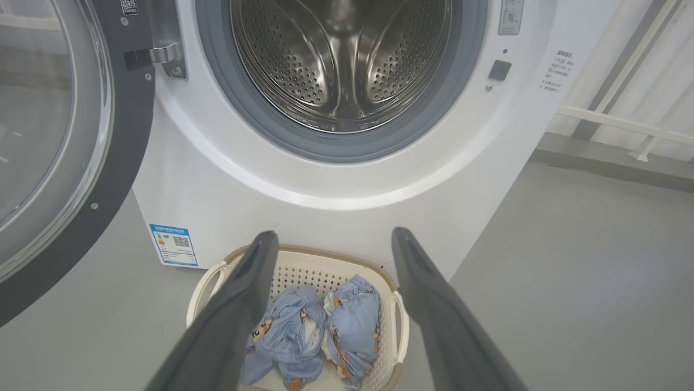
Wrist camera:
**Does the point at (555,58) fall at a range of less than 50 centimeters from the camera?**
yes

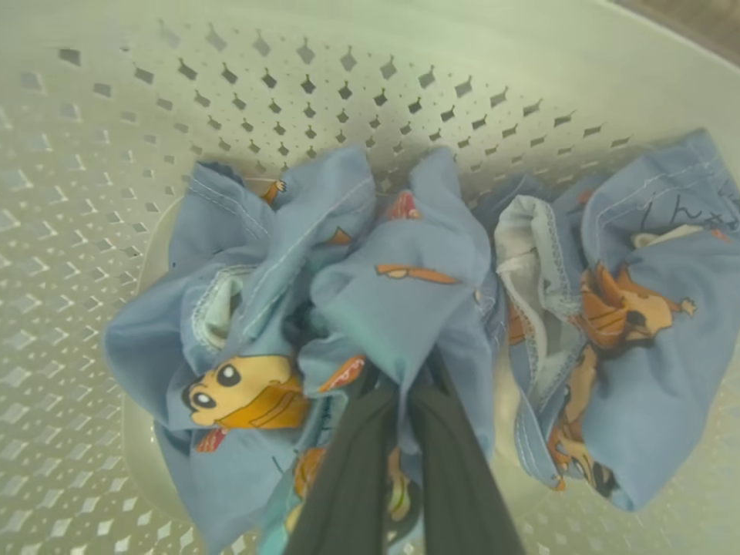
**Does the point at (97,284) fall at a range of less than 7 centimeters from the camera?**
no

